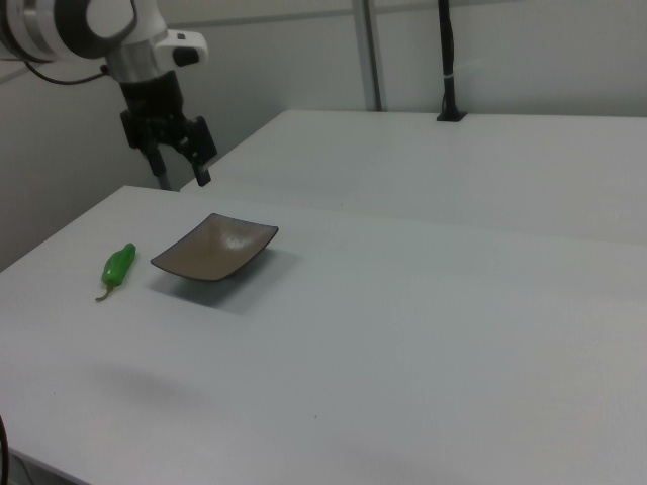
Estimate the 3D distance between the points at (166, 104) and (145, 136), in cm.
8.3
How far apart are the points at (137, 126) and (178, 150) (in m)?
0.10
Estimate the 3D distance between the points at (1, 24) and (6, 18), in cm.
1.2
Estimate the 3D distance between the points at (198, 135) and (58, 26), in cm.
23.0
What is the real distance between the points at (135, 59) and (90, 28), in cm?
10.4
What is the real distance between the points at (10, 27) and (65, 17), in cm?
8.0
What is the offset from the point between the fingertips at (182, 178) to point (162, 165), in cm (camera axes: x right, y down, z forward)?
-3.5, -2.2, 1.9
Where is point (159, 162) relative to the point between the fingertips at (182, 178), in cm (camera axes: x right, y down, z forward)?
-3.8, -2.6, 1.2
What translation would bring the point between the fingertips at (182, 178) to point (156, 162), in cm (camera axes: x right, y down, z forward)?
-4.2, -2.5, 0.7
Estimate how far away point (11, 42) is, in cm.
69.9
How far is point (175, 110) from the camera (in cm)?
83.5
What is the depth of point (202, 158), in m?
0.85
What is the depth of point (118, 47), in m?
0.76
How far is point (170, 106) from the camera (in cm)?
82.8
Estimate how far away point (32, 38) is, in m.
0.68
